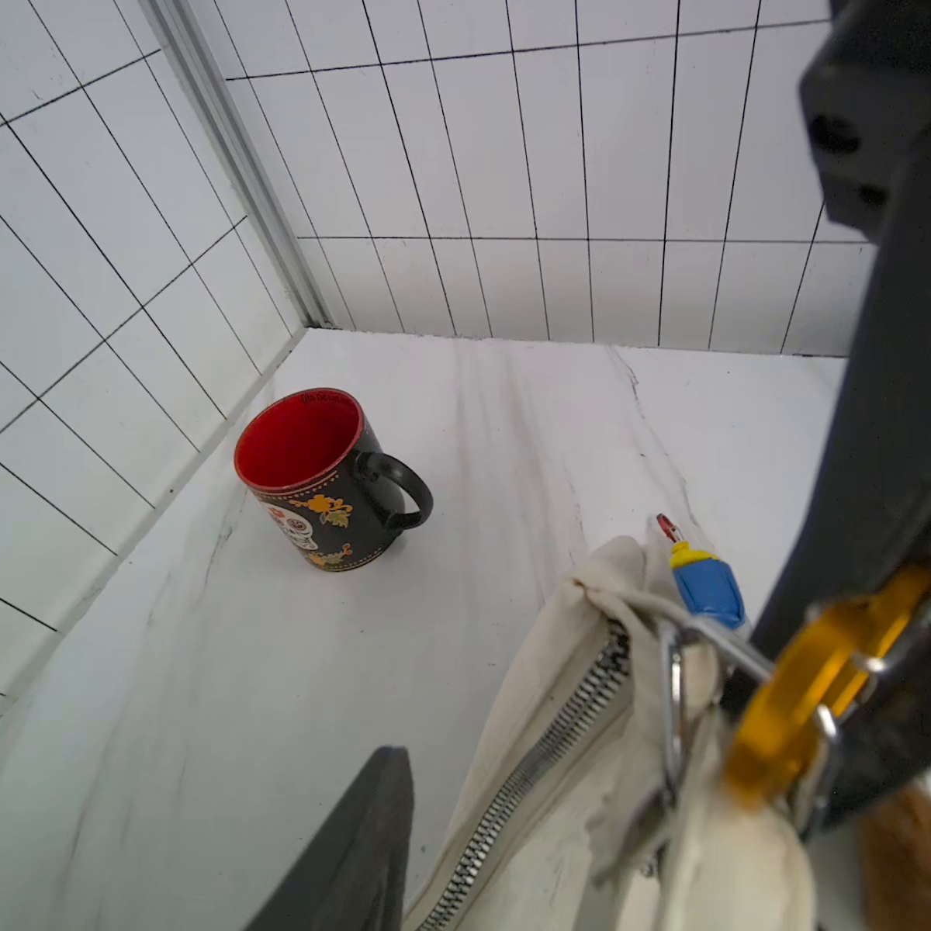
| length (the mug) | 0.143 m |
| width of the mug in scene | 0.096 m |
